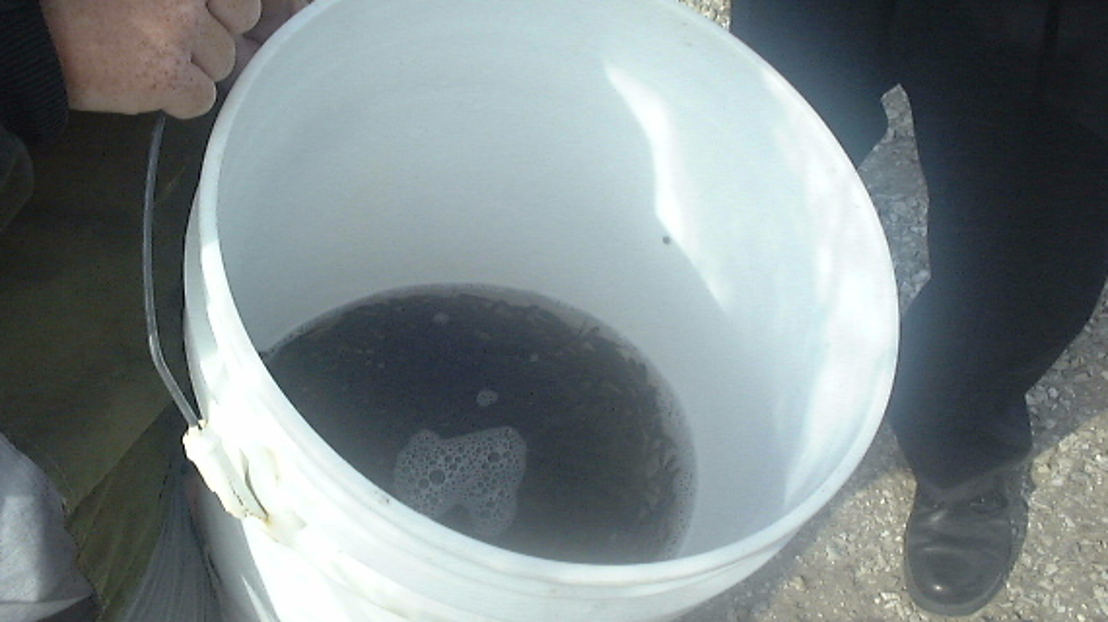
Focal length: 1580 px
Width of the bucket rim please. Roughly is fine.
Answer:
287 millimetres
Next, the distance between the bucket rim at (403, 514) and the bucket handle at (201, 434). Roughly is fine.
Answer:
106 millimetres
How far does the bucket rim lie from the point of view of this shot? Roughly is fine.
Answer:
648 millimetres
